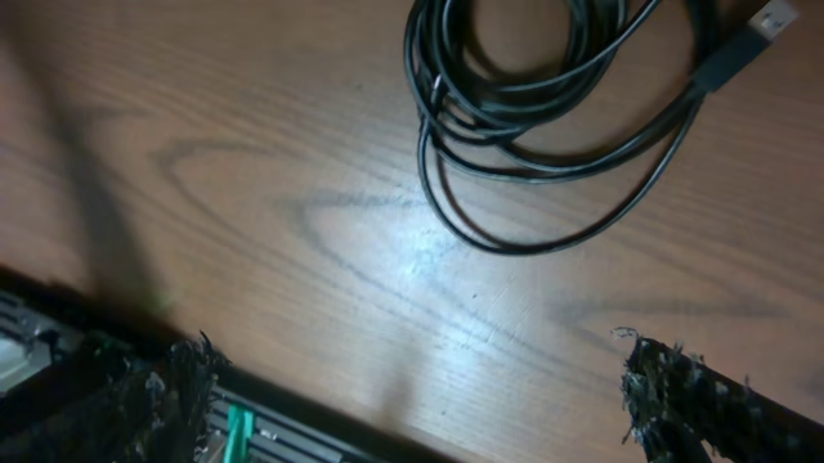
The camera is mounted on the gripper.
From the hand camera, give the black USB plug's vertical offset from the gripper centerline. [metres]
=> up by 0.071 m
Does the black USB plug sit on the left-hand side of the gripper in this picture? Yes or no?
=> no
How far forward until the jaws are level with the black USB plug (metres)?
=> 0.121 m
